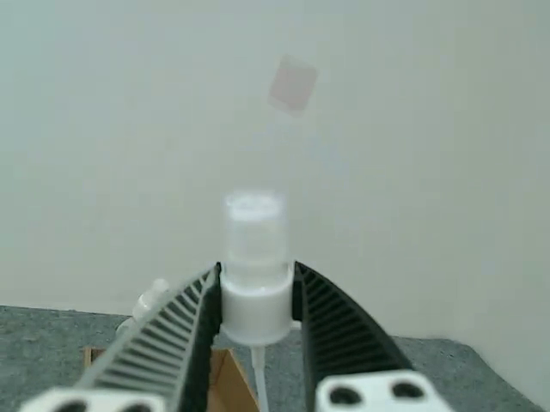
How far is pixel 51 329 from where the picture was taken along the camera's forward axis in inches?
20.51

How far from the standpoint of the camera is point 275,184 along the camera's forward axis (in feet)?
2.046

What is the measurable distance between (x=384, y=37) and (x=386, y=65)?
4.1 cm

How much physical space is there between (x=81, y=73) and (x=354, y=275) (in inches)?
21.77

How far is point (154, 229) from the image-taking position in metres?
0.589

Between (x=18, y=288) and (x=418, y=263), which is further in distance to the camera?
(x=418, y=263)

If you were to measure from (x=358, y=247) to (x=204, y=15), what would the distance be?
1.504 ft

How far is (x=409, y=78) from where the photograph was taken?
2.063 ft

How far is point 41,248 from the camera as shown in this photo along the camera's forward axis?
21.70 inches

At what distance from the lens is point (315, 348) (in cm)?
8.7

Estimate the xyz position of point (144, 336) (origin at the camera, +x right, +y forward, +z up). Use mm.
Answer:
(-30, 90, -29)

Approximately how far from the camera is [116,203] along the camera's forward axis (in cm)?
55.9

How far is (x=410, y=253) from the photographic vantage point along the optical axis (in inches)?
29.82

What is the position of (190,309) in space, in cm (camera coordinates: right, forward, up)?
(-2.2, 10.3, -2.7)

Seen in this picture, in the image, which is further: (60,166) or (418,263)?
(418,263)

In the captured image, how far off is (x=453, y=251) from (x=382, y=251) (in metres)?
0.165

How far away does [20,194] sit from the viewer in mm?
521

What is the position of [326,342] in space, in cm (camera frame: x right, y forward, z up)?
(1.2, 8.9, -3.1)

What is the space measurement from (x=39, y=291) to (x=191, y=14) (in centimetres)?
45.0

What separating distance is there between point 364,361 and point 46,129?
0.542 m

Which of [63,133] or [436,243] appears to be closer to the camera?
[63,133]
